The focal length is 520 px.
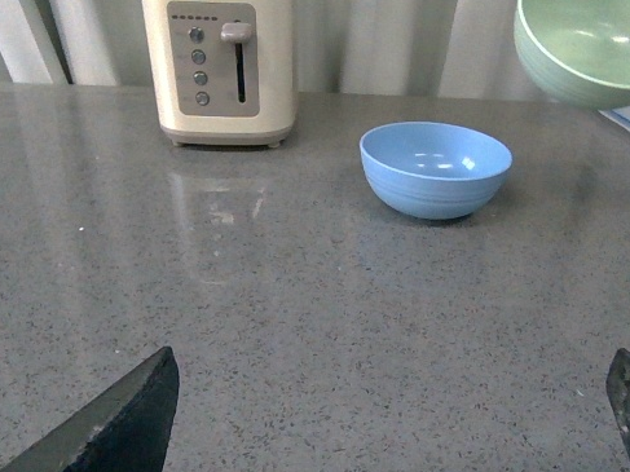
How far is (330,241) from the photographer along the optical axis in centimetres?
42.3

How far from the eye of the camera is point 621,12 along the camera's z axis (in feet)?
1.459

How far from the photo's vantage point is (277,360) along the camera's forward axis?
0.304 meters

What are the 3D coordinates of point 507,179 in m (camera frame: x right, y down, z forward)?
(0.205, -0.060, 0.541)

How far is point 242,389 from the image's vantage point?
284 millimetres

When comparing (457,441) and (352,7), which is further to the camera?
(352,7)

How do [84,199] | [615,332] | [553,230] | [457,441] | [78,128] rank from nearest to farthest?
[457,441], [615,332], [553,230], [84,199], [78,128]

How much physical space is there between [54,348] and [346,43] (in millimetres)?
621

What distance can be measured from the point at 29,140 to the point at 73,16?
247mm

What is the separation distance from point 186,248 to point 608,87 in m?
0.343

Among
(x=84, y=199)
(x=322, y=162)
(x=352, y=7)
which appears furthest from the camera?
(x=352, y=7)

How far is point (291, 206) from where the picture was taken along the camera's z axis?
0.479 meters

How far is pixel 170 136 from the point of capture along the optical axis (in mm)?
577

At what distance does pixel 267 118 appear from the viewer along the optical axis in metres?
0.560

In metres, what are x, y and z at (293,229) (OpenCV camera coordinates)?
(-0.018, -0.005, 0.440)

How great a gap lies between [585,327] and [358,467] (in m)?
0.190

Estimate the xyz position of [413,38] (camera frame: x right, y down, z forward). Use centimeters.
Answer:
(14.6, -29.4, 77.1)

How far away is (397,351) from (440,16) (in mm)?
613

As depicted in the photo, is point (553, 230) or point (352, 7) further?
point (352, 7)

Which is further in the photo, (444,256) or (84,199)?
(84,199)

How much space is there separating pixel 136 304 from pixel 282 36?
316 mm

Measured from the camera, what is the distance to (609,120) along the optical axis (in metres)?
0.734

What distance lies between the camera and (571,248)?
418 millimetres
